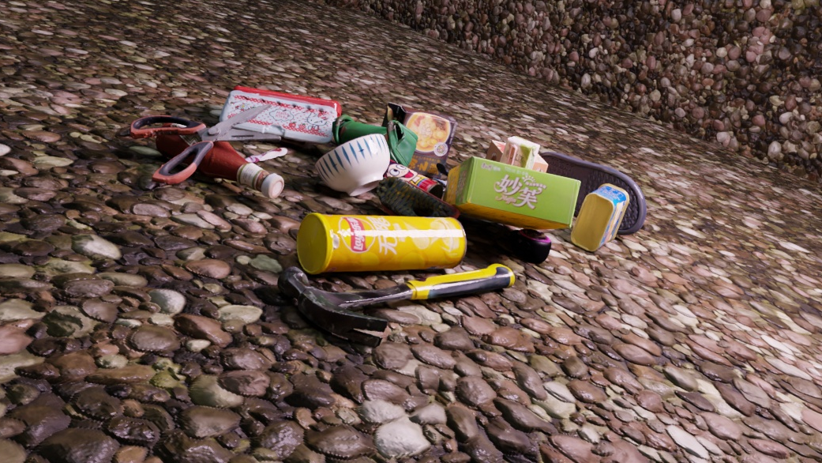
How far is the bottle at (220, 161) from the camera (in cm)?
102.8
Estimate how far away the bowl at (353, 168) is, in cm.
111.8
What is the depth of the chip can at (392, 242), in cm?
89.9
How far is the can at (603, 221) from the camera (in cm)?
121.4
